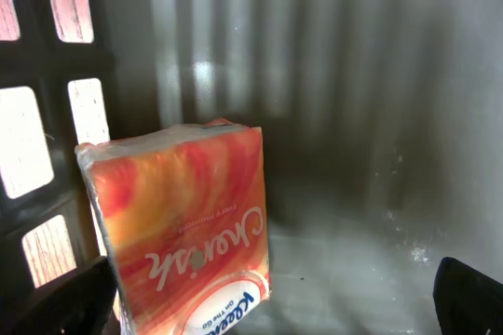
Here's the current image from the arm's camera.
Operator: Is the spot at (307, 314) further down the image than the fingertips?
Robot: yes
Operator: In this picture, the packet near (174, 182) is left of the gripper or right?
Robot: left
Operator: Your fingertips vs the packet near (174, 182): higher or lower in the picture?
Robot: lower
